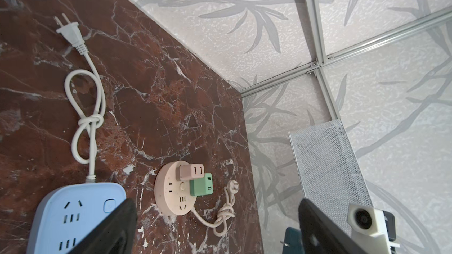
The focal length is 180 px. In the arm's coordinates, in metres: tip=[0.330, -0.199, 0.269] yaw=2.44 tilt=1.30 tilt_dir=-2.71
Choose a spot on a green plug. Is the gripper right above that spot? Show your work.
Green plug: pixel (200, 185)
Where the gripper would land: (44, 228)
Gap right in the picture ~ 0.225 m
Gap up in the picture ~ 0.078 m
Picture right, in the arm's axes = (cos(yaw), sin(yaw)) = (cos(2.44), sin(2.44)) = (-0.764, 0.645)
Picture up, in the arm's axes = (-sin(yaw), cos(yaw)) = (-0.645, -0.764)
Move = gap right * picture right + gap up * picture up = 0.225 * (-0.764, 0.645) + 0.078 * (-0.645, -0.764) = (-0.222, 0.086) m
Target = tip + move = (0.330, -0.199) + (-0.222, 0.086) = (0.108, -0.113) m
Distance to move = sqrt((-0.222)**2 + 0.086**2) = 0.238 m
Lined up (within 0.02 m)? 0.238 >= 0.02, so no
